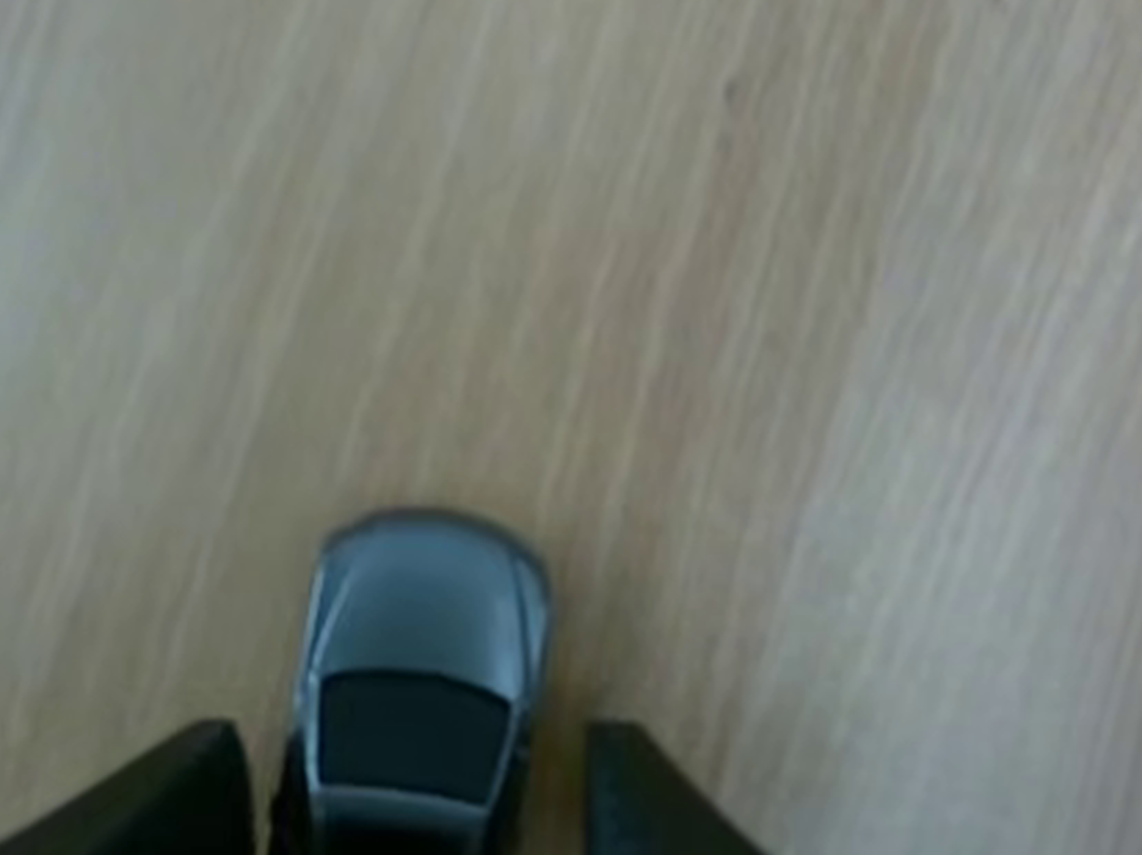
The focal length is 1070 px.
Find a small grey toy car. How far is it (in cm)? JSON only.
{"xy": [395, 826], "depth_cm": 11.0}
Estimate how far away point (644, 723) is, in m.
0.13
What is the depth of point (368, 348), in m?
0.13
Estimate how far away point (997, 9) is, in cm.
13.4
